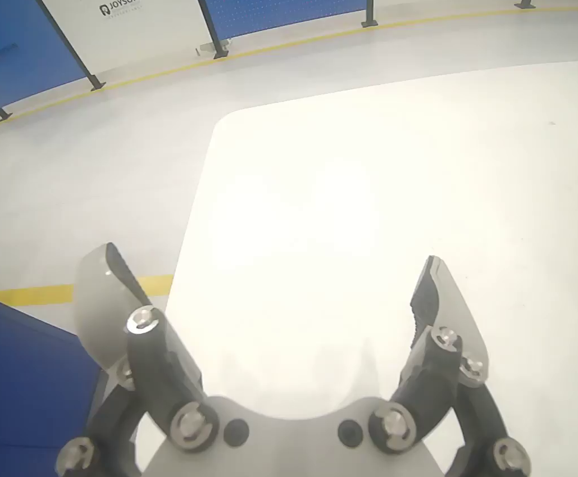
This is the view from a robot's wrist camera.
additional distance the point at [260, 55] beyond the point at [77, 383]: 1915 millimetres
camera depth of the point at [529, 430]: 167 millimetres
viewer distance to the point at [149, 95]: 2874 millimetres
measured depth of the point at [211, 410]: 60 millimetres
